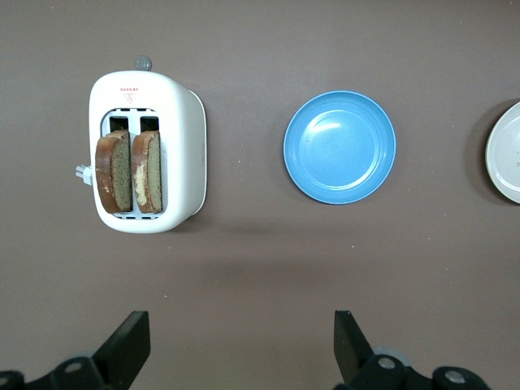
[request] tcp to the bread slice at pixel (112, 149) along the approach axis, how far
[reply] 22.2cm.
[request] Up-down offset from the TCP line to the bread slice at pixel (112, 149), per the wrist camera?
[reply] Up by 10.2cm.
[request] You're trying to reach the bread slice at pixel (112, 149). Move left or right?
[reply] Left.
